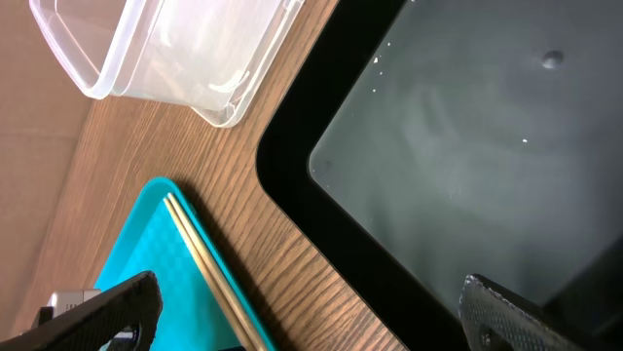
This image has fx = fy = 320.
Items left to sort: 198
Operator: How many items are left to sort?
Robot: There are 198 items left to sort.
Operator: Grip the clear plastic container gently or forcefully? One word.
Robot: Gently
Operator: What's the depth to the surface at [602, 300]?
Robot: Its depth is about 0.130 meters.
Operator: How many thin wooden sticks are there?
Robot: Two sticks
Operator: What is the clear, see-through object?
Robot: It is a plastic container.
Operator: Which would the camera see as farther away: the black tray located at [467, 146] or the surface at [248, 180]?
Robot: The surface at [248, 180], by depth.
